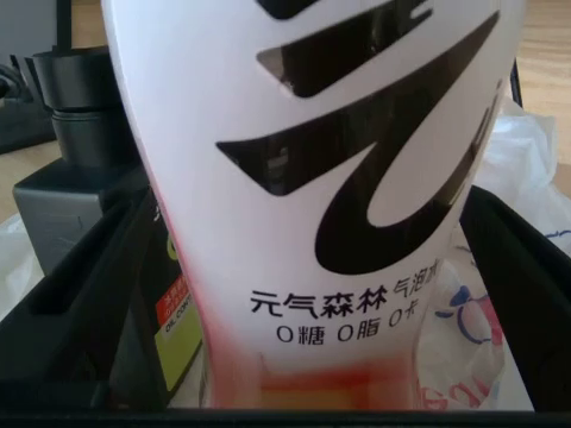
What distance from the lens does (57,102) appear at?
0.12 metres

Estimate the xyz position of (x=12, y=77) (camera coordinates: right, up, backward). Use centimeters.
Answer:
(-46.3, 23.2, -65.4)

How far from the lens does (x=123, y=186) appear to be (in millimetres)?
119

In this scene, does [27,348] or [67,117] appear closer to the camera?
[27,348]

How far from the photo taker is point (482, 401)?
133 mm

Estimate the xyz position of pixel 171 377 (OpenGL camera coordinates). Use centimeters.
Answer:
(-4.6, -6.6, -15.8)

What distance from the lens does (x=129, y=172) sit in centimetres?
12.4

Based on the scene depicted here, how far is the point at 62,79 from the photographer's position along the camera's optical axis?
4.46 inches

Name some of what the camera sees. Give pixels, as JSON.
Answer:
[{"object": "drink bottle", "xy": [315, 178]}]

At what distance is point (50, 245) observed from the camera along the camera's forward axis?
126 mm

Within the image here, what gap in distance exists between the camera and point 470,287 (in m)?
0.19

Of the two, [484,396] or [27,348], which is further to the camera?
[484,396]

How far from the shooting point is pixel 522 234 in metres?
0.10

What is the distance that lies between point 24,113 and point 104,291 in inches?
25.09

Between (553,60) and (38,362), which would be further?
(553,60)

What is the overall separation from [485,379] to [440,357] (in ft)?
0.07

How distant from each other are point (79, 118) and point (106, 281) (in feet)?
0.20

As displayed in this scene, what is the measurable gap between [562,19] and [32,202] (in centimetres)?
36.0
